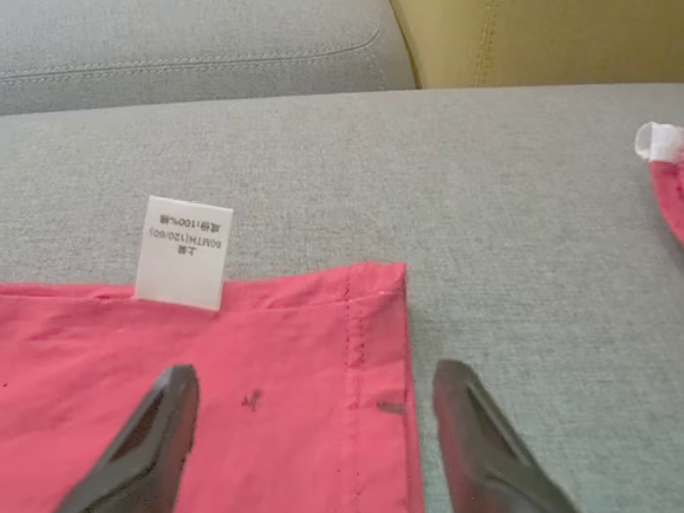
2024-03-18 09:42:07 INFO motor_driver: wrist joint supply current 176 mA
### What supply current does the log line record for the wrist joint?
The log line records a supply current of 176 mA.

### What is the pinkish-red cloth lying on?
It is lying on a grey fabric surface.

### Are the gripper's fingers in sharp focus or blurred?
Blurred

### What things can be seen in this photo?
A sofa-like grey surface, a yellowish cushion, pinkish-red fabric, white tags and two dark gripper fingers.

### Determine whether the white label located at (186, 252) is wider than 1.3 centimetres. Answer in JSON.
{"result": true}

